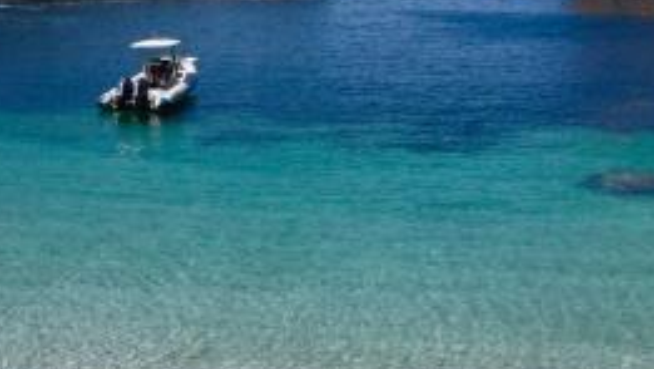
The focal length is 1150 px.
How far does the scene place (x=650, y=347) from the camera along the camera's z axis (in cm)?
2775

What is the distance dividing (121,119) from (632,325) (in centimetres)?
3433

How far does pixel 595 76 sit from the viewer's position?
252 ft

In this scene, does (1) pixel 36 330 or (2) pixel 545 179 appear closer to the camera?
(1) pixel 36 330

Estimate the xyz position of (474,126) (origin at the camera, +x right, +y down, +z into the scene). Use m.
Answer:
(7.21, -2.88, 57.78)

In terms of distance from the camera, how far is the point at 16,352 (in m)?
25.8

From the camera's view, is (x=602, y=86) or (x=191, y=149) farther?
(x=602, y=86)

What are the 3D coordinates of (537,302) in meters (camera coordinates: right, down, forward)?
(5.33, 2.98, 30.61)

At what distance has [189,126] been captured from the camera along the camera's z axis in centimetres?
5670

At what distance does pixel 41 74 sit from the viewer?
7563cm

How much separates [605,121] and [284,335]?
3578 centimetres

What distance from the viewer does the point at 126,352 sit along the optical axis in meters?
26.1

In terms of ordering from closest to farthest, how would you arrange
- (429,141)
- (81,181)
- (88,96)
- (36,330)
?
(36,330) → (81,181) → (429,141) → (88,96)

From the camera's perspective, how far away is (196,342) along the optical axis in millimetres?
26925

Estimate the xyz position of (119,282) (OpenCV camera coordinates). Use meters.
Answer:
(-5.65, 2.66, 31.08)

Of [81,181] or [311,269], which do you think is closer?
[311,269]

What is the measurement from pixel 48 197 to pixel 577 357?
2117 centimetres

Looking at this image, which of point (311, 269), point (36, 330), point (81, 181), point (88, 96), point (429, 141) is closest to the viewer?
point (36, 330)

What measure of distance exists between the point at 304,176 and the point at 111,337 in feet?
62.4

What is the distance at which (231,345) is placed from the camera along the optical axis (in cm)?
2689

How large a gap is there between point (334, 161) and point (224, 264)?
15974 millimetres

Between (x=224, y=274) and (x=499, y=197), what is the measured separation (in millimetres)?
13777

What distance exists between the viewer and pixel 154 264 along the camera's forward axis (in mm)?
32742
